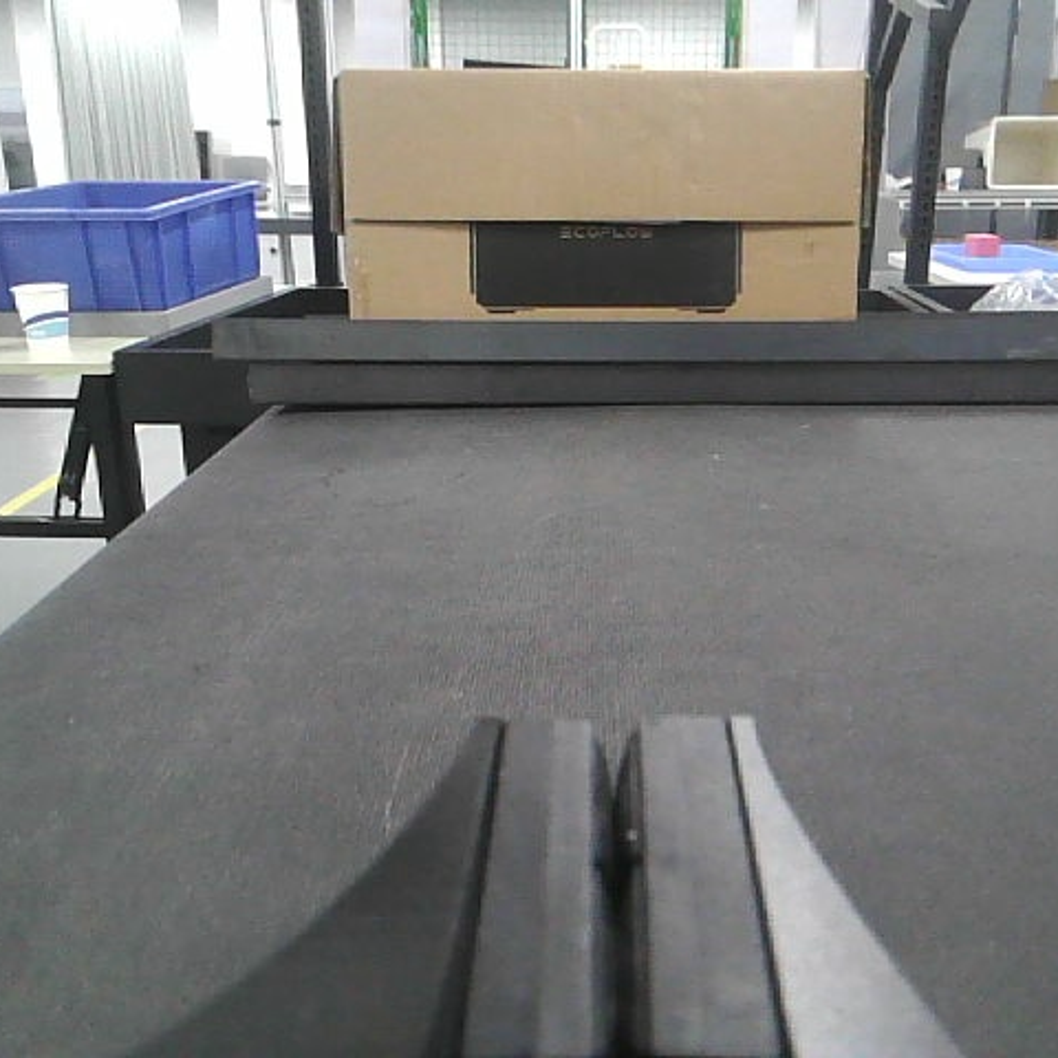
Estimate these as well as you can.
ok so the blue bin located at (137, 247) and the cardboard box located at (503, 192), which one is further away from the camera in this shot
the blue bin

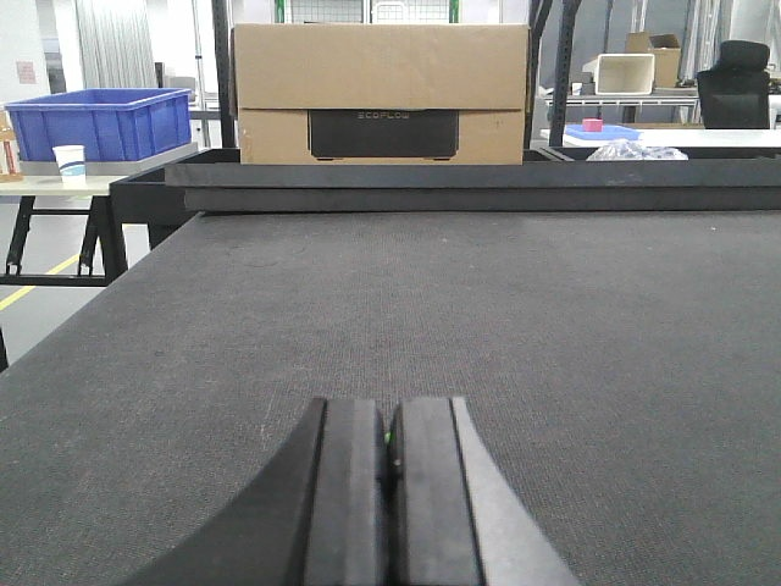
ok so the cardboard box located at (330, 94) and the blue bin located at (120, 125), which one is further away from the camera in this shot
the blue bin

